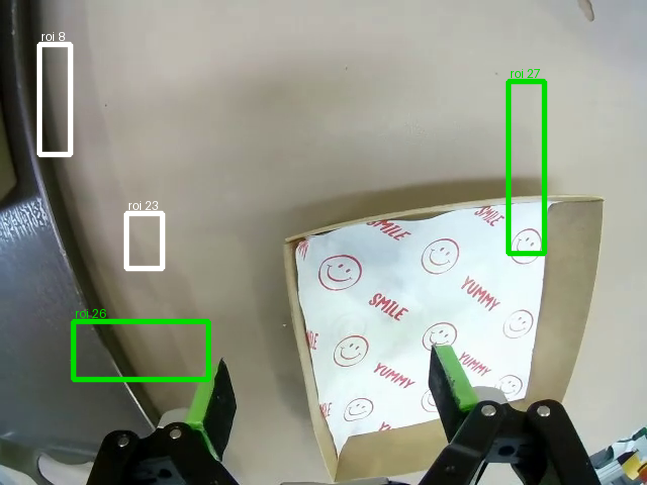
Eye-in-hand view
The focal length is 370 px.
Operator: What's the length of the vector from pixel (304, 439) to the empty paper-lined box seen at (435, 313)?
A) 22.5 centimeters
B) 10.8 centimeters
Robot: B) 10.8 centimeters
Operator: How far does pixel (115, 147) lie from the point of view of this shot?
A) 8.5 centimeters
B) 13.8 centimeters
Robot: B) 13.8 centimeters
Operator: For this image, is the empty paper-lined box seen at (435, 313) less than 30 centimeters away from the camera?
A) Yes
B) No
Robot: A) Yes
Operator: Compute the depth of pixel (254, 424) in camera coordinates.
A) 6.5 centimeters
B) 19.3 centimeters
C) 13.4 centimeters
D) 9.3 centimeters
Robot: B) 19.3 centimeters
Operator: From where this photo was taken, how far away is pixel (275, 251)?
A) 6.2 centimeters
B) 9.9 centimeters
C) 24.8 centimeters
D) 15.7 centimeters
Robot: D) 15.7 centimeters
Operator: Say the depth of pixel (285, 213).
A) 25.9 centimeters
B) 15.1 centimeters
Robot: B) 15.1 centimeters
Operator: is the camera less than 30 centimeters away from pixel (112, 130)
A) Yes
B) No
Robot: A) Yes
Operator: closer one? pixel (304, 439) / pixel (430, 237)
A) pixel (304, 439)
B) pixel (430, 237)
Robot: B) pixel (430, 237)
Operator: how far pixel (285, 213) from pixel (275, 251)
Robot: 1.7 centimeters
